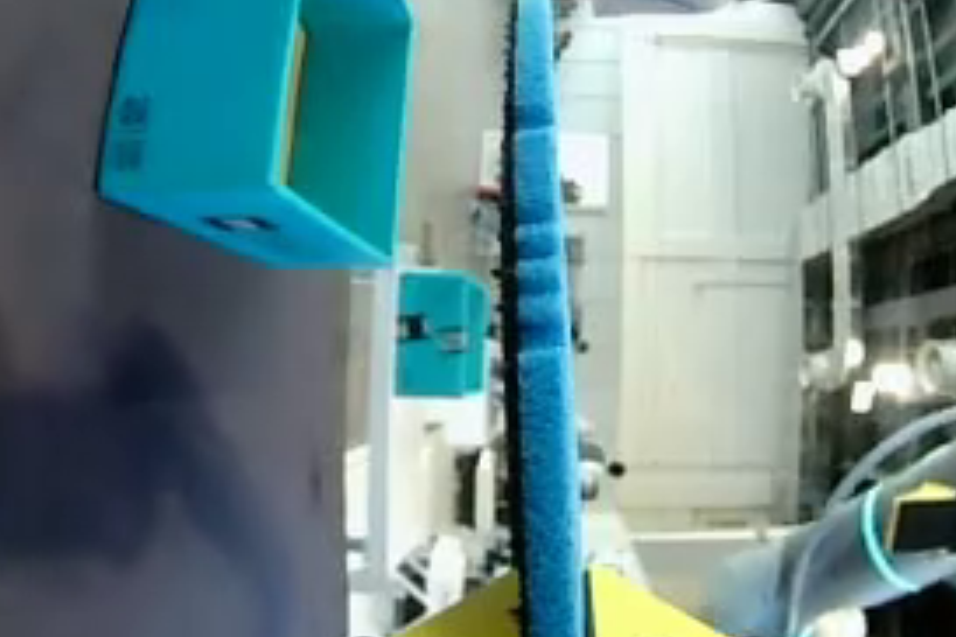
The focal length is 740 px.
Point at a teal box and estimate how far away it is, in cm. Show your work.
Pixel: (439, 302)
Edges: (439, 398), (446, 272)
Span in the image = √((446 - 439)² + (398 - 272)²) = 126 px
Real span ≈ 28.9 cm
Distance = focal length · real span / span in the image = 740 · 28.9 / 126 = 169.7 cm
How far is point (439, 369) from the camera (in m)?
1.665
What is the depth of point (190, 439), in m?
0.581
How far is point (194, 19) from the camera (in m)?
0.446
